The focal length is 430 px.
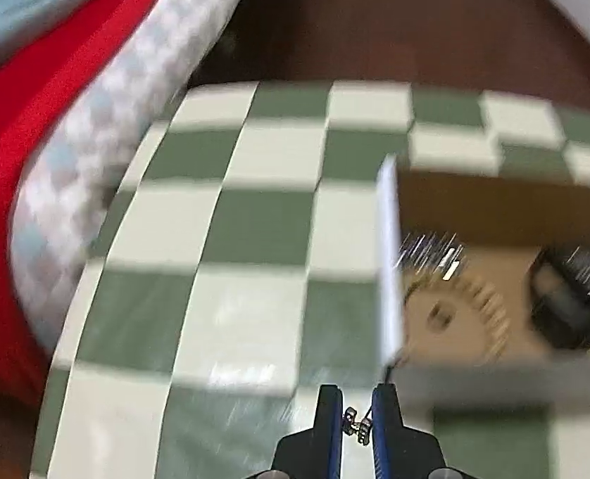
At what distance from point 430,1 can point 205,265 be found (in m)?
1.836

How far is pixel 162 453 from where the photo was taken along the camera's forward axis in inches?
8.37

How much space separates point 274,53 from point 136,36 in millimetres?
919

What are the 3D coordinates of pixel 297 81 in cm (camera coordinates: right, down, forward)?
(-0.2, -47.0, 122.4)

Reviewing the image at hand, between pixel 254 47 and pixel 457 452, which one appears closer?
pixel 457 452

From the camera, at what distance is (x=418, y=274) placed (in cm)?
26.5

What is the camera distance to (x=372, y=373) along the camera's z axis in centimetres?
23.3

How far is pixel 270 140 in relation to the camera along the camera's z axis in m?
0.366

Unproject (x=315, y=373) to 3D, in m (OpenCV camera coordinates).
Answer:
(0.011, 0.075, 0.236)

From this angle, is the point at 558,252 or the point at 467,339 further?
the point at 558,252

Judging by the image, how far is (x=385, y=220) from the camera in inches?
8.35

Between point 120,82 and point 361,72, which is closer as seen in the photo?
point 120,82

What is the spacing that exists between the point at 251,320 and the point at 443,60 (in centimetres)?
130.4

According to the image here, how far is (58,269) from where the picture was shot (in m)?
0.326

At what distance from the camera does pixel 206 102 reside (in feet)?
1.359

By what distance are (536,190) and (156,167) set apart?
295 millimetres

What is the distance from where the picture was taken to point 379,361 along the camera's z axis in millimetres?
236

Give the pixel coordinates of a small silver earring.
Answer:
(355, 425)
